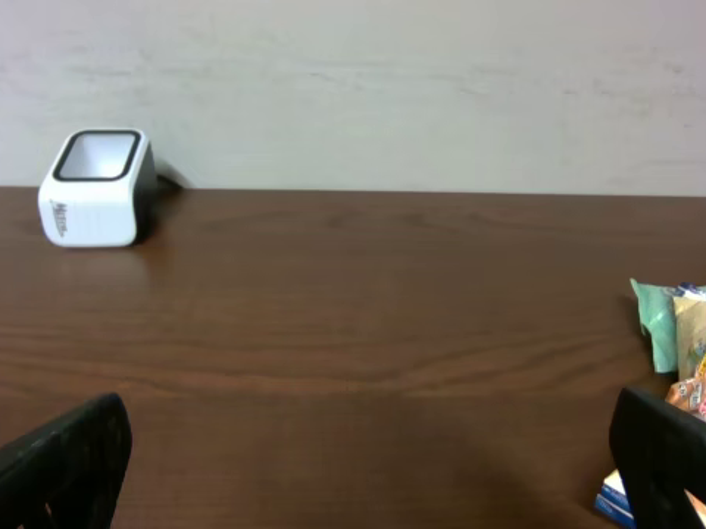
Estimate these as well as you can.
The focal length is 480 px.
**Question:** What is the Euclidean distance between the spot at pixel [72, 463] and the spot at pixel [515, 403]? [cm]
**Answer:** 29.4 cm

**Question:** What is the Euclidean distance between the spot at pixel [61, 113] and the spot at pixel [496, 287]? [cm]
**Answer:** 52.2 cm

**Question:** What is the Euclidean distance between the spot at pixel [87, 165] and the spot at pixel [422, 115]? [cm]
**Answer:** 36.6 cm

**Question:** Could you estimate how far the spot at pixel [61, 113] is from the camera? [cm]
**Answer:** 55.3 cm

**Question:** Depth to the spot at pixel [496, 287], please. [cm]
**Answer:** 43.6 cm

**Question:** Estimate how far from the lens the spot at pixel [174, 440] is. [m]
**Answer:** 0.289 m

